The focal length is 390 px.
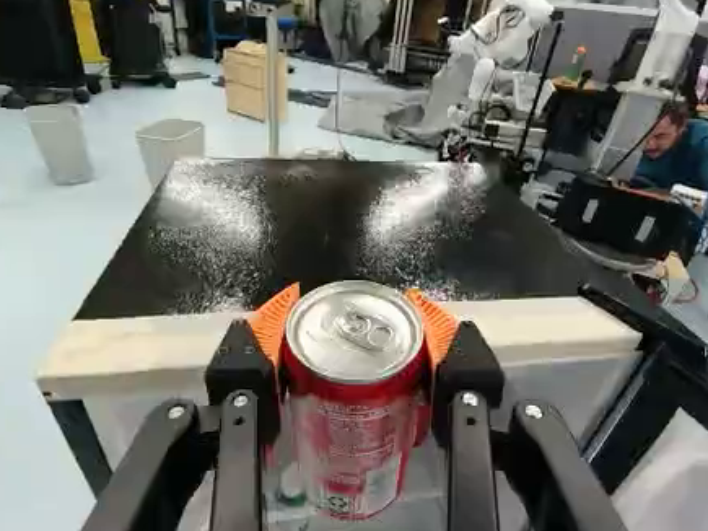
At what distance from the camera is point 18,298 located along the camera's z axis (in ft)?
4.725

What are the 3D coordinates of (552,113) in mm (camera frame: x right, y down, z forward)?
(1279, -979, 2417)

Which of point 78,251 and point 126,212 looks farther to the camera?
point 126,212

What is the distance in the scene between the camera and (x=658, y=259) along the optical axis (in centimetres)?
114.5

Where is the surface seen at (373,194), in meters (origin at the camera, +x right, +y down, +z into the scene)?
(0.025, -0.090, 0.491)

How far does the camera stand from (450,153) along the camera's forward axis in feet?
7.376

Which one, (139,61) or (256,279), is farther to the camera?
(139,61)

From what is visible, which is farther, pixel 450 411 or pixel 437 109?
pixel 437 109

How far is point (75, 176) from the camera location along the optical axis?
2.204 m

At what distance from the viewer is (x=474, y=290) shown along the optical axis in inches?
13.52

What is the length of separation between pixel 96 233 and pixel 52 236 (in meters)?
0.178

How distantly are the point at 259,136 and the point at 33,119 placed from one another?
158.3 cm

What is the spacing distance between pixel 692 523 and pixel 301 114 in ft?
13.667

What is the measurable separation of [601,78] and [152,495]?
3.539 m

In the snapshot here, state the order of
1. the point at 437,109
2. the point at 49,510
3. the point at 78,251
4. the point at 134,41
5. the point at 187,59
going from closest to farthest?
the point at 49,510, the point at 78,251, the point at 437,109, the point at 134,41, the point at 187,59

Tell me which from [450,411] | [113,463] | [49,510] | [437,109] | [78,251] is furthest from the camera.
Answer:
[437,109]

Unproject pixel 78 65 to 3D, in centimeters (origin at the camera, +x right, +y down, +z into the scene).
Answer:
(-264.0, -191.2, 360.1)

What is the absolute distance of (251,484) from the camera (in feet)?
0.343

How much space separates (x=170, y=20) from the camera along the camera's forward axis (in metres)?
6.187

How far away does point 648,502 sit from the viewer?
1.046 feet

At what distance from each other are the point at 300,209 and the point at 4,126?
151.34 inches

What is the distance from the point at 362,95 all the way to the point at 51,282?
3.934 meters

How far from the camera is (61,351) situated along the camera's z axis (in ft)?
0.844
